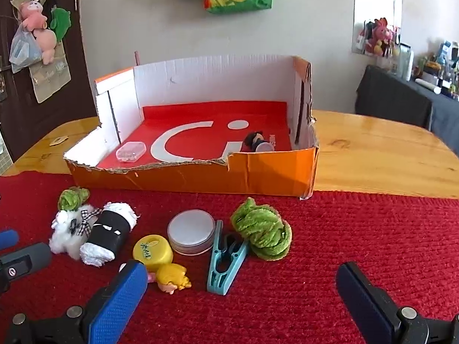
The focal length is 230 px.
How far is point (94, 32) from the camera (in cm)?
103.5
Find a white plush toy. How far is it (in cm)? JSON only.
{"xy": [68, 230], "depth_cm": 17.2}
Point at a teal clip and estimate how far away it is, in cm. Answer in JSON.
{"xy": [225, 267], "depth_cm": 15.1}
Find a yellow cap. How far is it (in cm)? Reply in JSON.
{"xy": [152, 252], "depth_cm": 15.6}
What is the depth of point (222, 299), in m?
0.141
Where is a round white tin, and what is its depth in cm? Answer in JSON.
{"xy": [192, 231], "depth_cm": 17.2}
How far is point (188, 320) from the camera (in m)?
0.129
